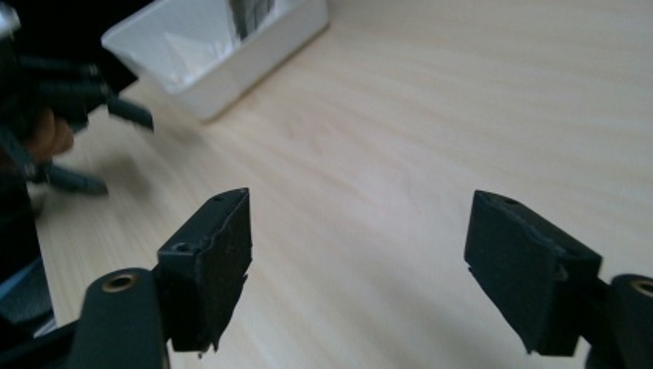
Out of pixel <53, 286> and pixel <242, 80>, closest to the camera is pixel <53, 286>.
